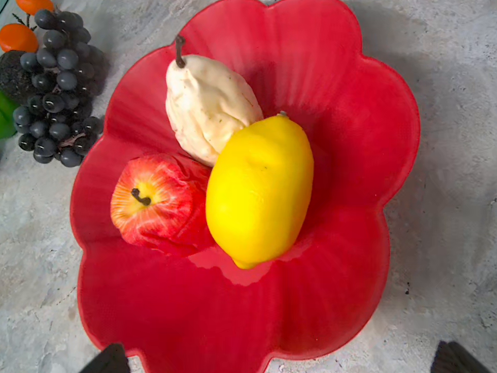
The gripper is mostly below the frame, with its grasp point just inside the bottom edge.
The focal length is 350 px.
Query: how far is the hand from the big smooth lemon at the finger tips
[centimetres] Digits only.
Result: 11.1
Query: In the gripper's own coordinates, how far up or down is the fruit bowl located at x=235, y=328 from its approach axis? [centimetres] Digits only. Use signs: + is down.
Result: 9.0
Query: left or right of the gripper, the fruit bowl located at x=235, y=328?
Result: left
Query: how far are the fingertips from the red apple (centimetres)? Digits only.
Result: 14.9
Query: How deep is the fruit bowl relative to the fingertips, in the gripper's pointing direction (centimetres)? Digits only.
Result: 8.5
